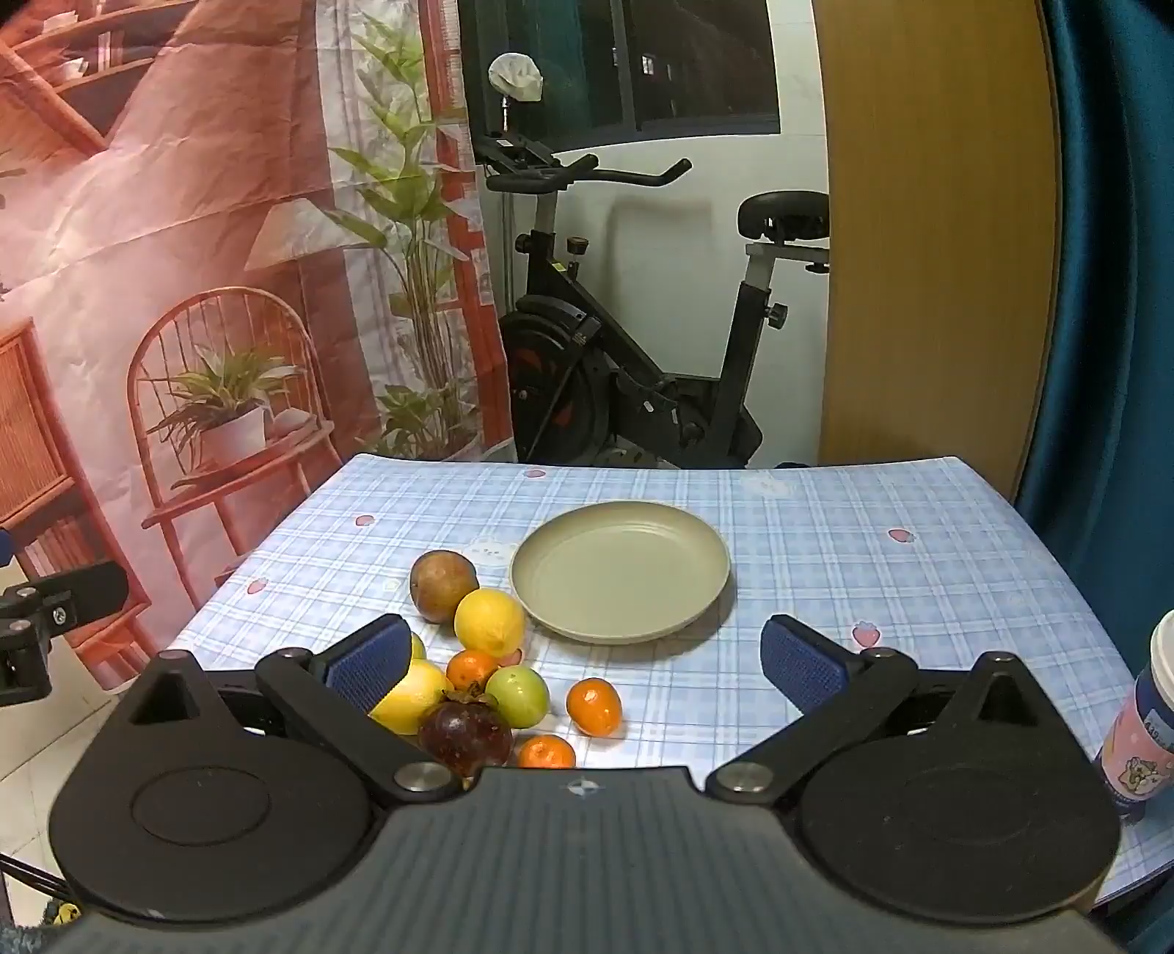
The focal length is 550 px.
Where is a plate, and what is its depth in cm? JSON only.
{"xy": [621, 571], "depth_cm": 50.1}
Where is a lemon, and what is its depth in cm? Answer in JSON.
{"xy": [491, 621], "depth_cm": 40.0}
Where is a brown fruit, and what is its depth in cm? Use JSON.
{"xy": [442, 577], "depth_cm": 44.2}
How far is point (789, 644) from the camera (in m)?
0.11
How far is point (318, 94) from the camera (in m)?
0.79
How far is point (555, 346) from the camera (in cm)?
136.4
